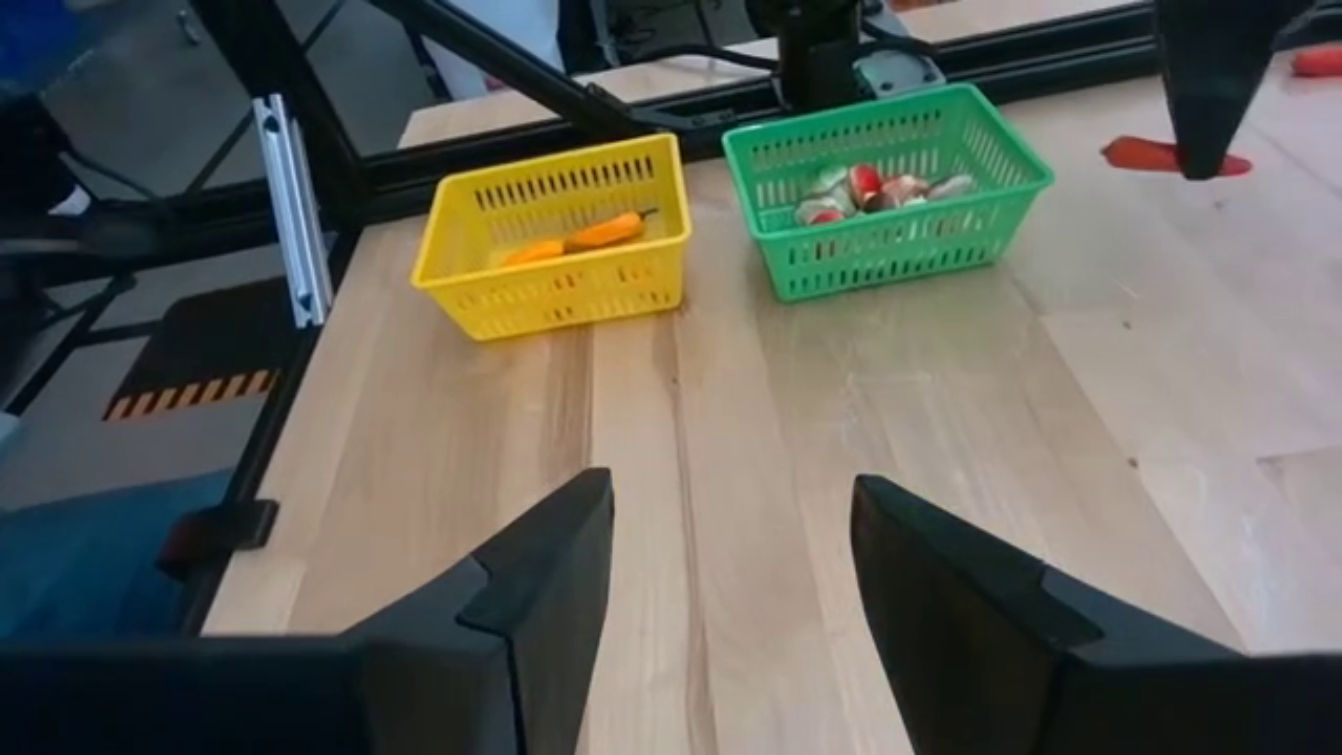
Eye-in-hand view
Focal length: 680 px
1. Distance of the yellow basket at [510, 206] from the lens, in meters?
It's roughly 0.445m from the lens.
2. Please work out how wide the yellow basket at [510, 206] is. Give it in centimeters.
About 16.2cm.
